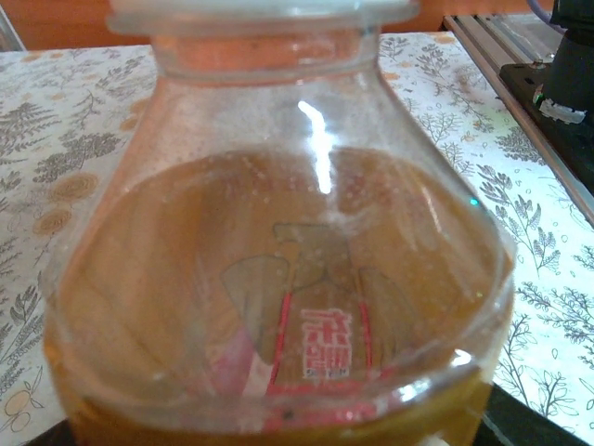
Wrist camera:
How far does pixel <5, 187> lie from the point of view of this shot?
~309 millimetres.
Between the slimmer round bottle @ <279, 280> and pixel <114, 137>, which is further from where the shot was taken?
Pixel <114, 137>.
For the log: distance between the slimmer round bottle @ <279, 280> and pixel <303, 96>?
~229 millimetres.
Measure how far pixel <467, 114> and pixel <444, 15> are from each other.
~305 millimetres.
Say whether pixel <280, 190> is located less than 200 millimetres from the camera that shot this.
No.
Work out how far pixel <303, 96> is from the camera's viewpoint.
~371 millimetres.
